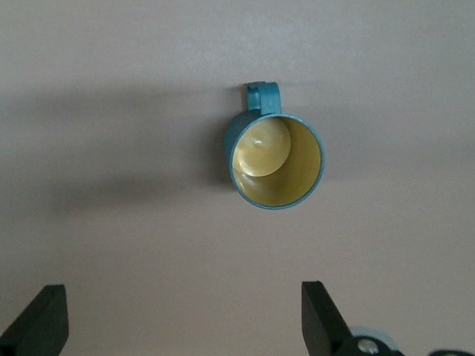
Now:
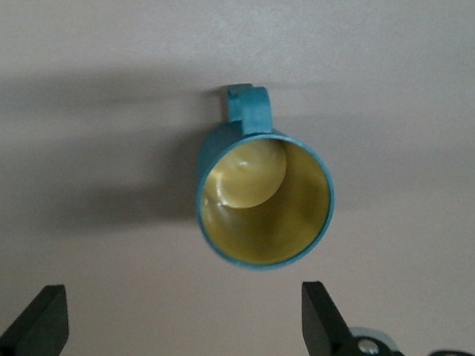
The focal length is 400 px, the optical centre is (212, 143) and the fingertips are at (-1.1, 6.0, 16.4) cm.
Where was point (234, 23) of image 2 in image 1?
[252, 37]
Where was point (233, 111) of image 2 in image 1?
[251, 102]
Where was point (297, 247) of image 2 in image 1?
[298, 195]
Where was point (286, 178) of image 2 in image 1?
[291, 152]
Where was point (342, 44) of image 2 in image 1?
[333, 53]
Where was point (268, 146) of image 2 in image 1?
[276, 128]
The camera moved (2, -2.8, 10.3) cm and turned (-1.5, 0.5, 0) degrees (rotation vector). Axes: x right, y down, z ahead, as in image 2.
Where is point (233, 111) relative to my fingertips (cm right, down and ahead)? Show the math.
Match in image 1: (251, 102)
Lens distortion: small
Without the rotation = (251, 102) rotated by (1.5, -0.5, 0) degrees = (248, 91)
Disparity in y = 91 - 111 = -20 px
Pixels from centre = 91 - 143 = -52 px
Depth = (focal length × move down - pixels from centre × move ahead) / disparity = (400 × (-2.8) - (-52) × 10.3) / (-20) = (-1120 - (-535.6)) / (-20) = -584.4 / (-20) = 29.2 cm
Right of the camera = (x - centre x) × depth / focal length = (233 - 212) × 29.2 / 400 = 1.5 cm
Down from the camera = (y - centre y) × depth / focal length = (111 - 143) × 29.2 / 400 = -2.3 cm
Offset = (right, down, depth) - fingertips = (1.5, -2.3, 29.2) - (-1.1, 6.0, 16.4) = (2.6, -8.3, 12.8) cm
Between the fingers? no
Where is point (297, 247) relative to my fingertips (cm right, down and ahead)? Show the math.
Match in image 1: (298, 195)
Lens distortion: small
Without the rotation = (298, 195) rotated by (1.5, -0.5, 0) degrees = (294, 184)
Disparity in y = 184 - 247 = -63 px
Pixels from centre = 184 - 143 = 41 px
Depth = (focal length × move down - pixels from centre × move ahead) / disparity = (400 × (-2.8) - 41 × 10.3) / (-63) = (-1120 - 422.3) / (-63) = -1542.3 / (-63) = 24.5 cm
Right of the camera = (x - centre x) × depth / focal length = (297 - 212) × 24.5 / 400 = 5.2 cm
Down from the camera = (y - centre y) × depth / focal length = (247 - 143) × 24.5 / 400 = 6.4 cm
Offset = (right, down, depth) - fingertips = (5.2, 6.4, 24.5) - (-1.1, 6.0, 16.4) = (6.3, 0.4, 8.1) cm
Between the fingers? no
